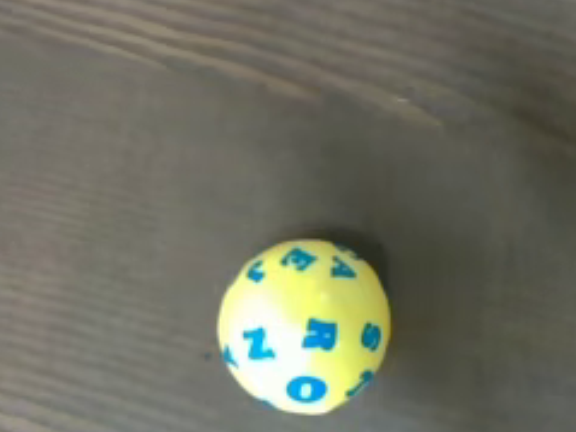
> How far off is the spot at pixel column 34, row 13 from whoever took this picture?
42.2 cm
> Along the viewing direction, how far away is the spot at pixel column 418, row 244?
35.3 cm
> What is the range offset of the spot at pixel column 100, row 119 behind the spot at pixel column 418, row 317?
5.5 cm
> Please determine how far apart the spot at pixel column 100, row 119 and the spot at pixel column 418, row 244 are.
16.1 cm
